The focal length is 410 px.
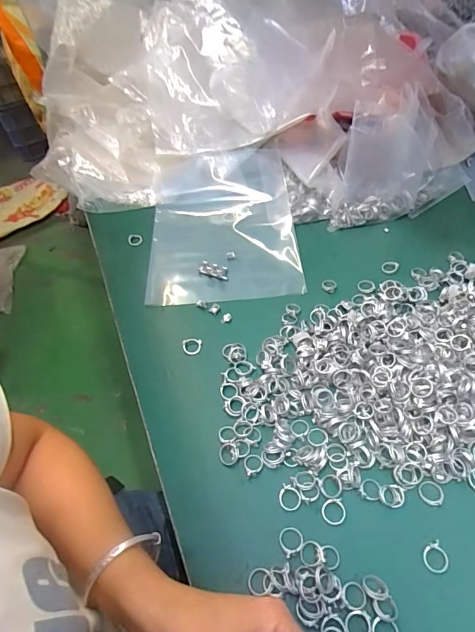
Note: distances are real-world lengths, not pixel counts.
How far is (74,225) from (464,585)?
188.2 cm

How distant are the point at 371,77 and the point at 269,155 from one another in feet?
0.66

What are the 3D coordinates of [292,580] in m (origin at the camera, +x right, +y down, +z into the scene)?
(0.046, 0.224, 0.350)

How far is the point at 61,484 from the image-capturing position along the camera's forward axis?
34.0cm

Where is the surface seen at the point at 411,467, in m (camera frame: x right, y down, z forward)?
(0.169, 0.147, 0.404)

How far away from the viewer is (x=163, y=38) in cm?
77.9

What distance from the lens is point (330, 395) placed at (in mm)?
460

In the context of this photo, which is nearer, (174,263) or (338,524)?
(338,524)

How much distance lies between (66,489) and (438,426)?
13.76 inches

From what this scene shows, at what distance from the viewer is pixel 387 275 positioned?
57.8cm

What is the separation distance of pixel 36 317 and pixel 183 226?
113.8cm

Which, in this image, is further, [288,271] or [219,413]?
[288,271]

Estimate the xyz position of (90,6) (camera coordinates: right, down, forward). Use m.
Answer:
(-0.294, -0.618, 0.827)

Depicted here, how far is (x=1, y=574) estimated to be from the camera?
0.727ft

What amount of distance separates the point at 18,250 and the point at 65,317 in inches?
20.25

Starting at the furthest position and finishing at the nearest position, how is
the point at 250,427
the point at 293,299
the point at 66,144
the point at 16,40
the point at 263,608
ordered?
1. the point at 16,40
2. the point at 66,144
3. the point at 293,299
4. the point at 250,427
5. the point at 263,608

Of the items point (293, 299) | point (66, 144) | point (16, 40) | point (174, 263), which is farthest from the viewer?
point (16, 40)

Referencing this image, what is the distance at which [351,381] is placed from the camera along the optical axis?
46.0 cm

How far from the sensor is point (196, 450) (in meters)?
0.44

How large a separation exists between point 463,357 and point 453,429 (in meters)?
0.08

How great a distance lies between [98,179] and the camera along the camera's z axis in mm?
730

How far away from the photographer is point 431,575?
35.6 centimetres
